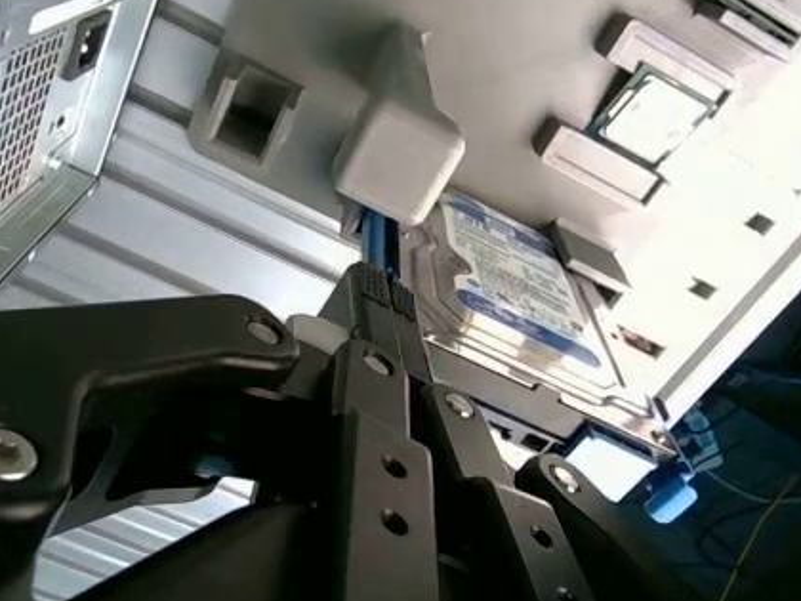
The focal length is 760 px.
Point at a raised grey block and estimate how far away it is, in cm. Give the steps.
Location: (393, 140)
Opposite edges: (358, 111), (464, 143)
Apparent size = sqrt((464 - 358)**2 + (143 - 111)**2) = 111 px
Real size ~ 3.0 cm
Depth = focal length * real size / apparent size = 760 * 3.0 / 111 = 20.5 cm
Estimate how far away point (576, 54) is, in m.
0.314
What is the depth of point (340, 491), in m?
0.087
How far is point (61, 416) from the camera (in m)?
0.079
